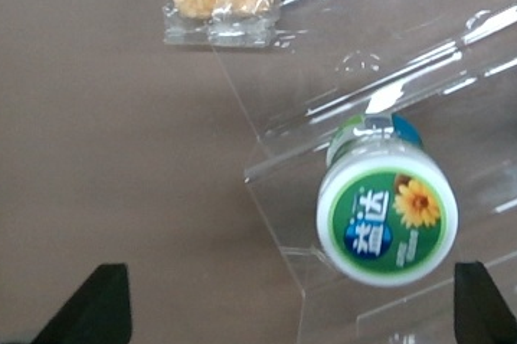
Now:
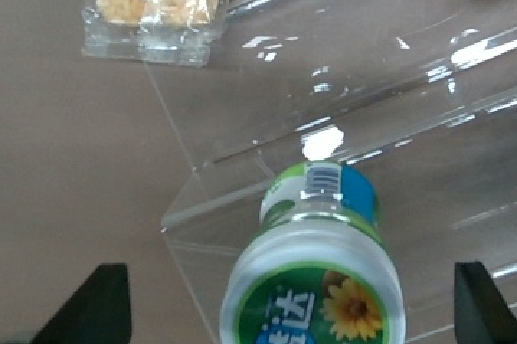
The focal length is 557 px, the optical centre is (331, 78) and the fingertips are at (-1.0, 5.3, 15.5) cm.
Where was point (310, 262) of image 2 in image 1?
[382, 169]
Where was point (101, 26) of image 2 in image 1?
[178, 19]
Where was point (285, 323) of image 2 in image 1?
[367, 216]
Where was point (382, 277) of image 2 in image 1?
[437, 178]
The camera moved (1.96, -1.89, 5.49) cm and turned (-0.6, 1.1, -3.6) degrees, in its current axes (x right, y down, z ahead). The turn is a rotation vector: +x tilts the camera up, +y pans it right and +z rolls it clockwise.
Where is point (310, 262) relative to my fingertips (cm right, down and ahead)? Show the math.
In image 1: (382, 169)
Lens distortion: small
Corrected for the turn = (382, 169) rotated by (0.6, -1.1, 3.6) degrees = (366, 166)
Disparity in y = 166 - 262 = -96 px
Pixels from centre = 166 - 78 = 88 px
Depth = (focal length × move down - pixels from centre × move ahead) / disparity = (557 × (-1.89) - 88 × 5.49) / (-96) = (-1052.73 - 483.12) / (-96) = -1535.85 / (-96) = 16.0 cm
Right of the camera = (x - centre x) × depth / focal length = (310 - 331) × 16.0 / 557 = -0.6 cm
Down from the camera = (y - centre y) × depth / focal length = (262 - 78) × 16.0 / 557 = 5.3 cm
From the fingertips = (right, down, depth) - fingertips = (-0.6, 5.3, 16.0) - (-1.0, 5.3, 15.5) = (0.4, 0.0, 0.5) cm
Between the fingers? yes
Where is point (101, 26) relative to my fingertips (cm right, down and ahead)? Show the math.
In image 1: (178, 19)
Lens distortion: small
Corrected for the turn = (178, 19) rotated by (0.6, -1.1, 3.6) degrees = (170, 3)
Disparity in x = 170 - 101 = 69 px
Pixels from centre = 170 - 331 = -161 px
Depth = (focal length × move right - pixels from centre × move ahead) / disparity = (557 × 1.96 - (-161) × 5.49) / 69 = (1091.72 - (-883.89)) / 69 = 1975.61 / 69 = 28.6 cm
Right of the camera = (x - centre x) × depth / focal length = (101 - 331) × 28.6 / 557 = -11.8 cm
Down from the camera = (y - centre y) × depth / focal length = (26 - 78) × 28.6 / 557 = -2.7 cm
From the fingertips = (right, down, depth) - fingertips = (-11.8, -2.7, 28.6) - (-1.0, 5.3, 15.5) = (-10.8, -8.0, 13.1) cm
Between the fingers? no
